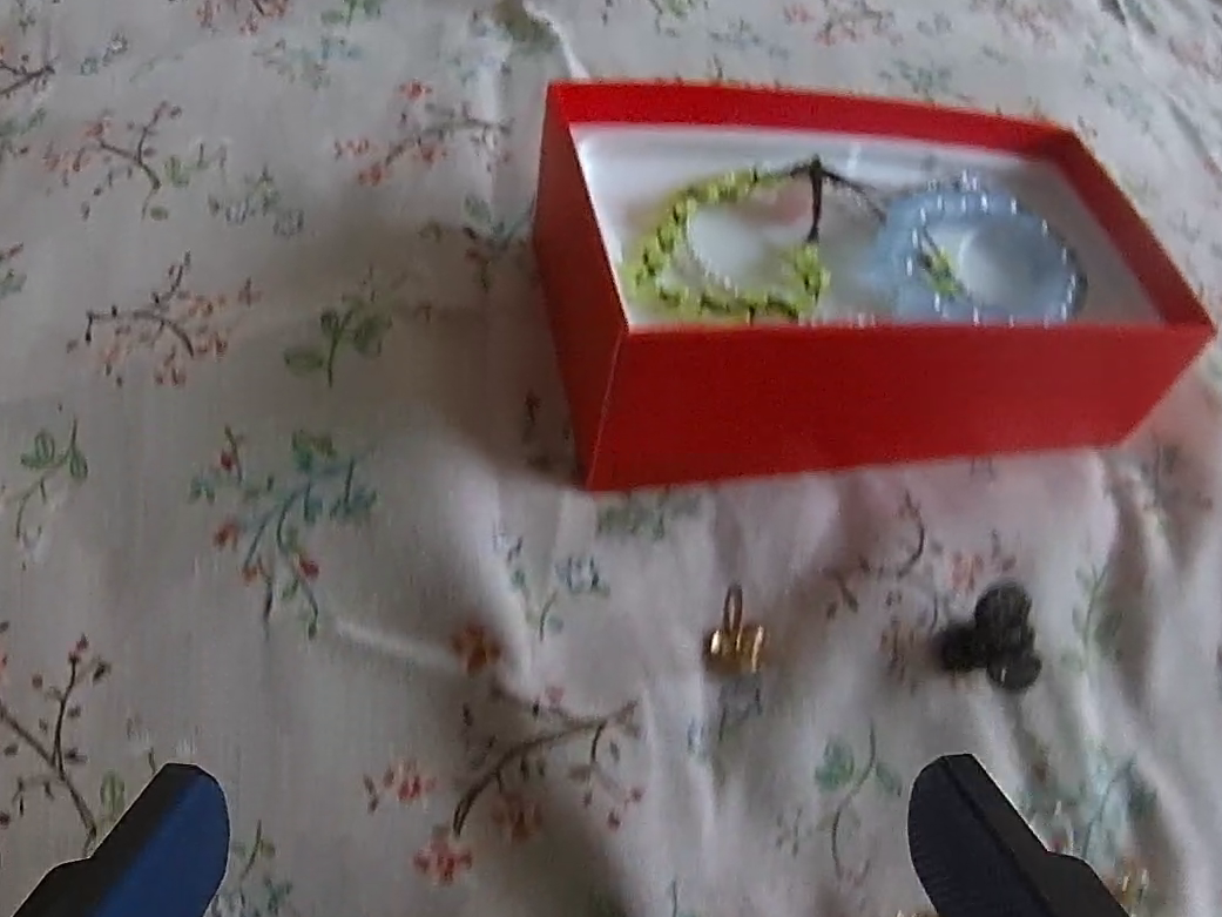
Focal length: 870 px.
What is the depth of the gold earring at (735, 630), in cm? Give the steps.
Actual size ~ 1.8 cm
Endpoints: (727, 675), (742, 601)
Apparent size = sqrt((742 - 727)**2 + (675 - 601)**2) = 76 px
Distance from the camera = focal length * actual size / apparent size = 870 * 1.8 / 76 = 20.6 cm
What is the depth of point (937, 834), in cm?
9.8
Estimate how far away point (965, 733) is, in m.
0.188
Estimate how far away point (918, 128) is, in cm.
23.2
